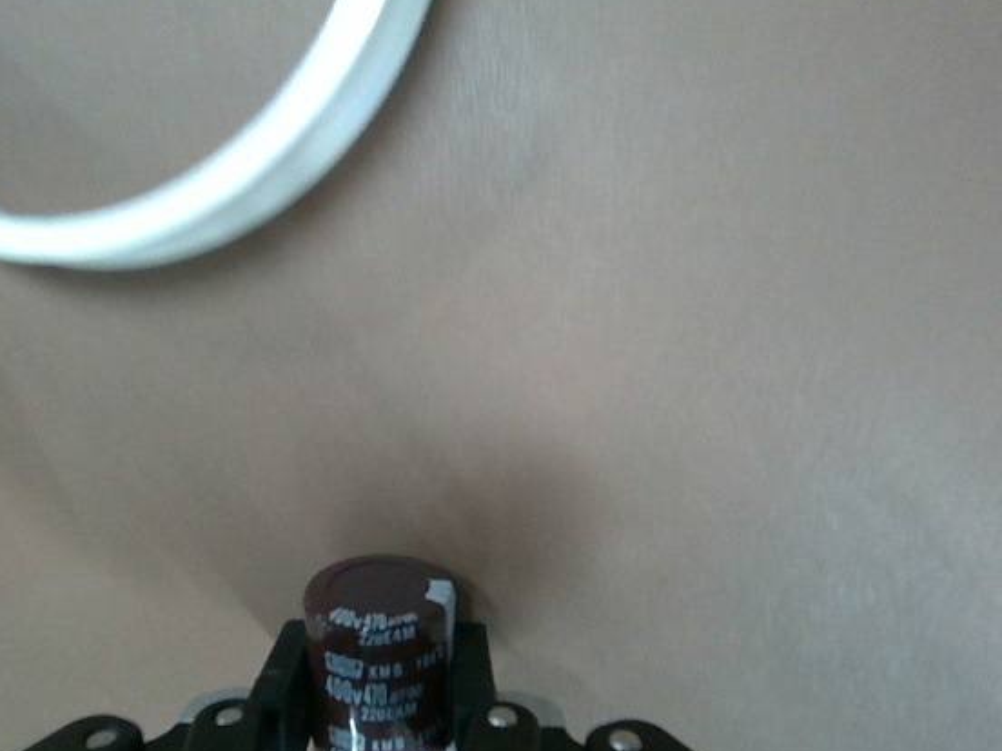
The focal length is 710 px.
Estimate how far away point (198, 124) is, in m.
0.15
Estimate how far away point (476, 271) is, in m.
0.15
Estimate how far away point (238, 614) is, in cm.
17.0
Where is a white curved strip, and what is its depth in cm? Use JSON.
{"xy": [325, 104], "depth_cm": 12.7}
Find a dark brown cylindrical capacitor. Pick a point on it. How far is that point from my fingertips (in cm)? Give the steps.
Where the fingertips would meet: at (382, 687), depth ≈ 16.4 cm
Dark brown cylindrical capacitor: at (378, 612), depth ≈ 13.0 cm
Ahead = object depth − fingertip depth = 13.0 − 16.4 = -3.4 cm
Right of the fingertips ≈ 0.1 cm
Down from the fingertips ≈ -2.7 cm
Total distance = √(ahead² + right² + down²) = √((-3.4)² + 0.1² + (-2.7)²) = 4.3 cm
